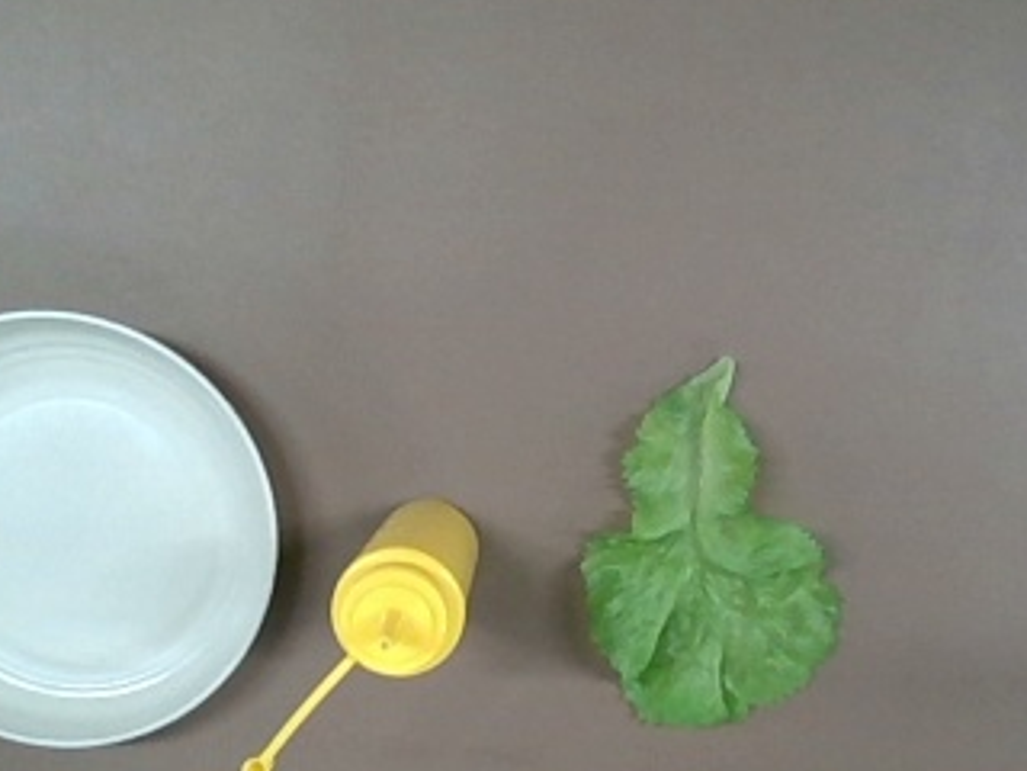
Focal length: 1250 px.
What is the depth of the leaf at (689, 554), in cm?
59.5
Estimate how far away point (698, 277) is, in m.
0.567
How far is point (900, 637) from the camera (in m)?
0.595
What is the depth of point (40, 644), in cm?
58.2
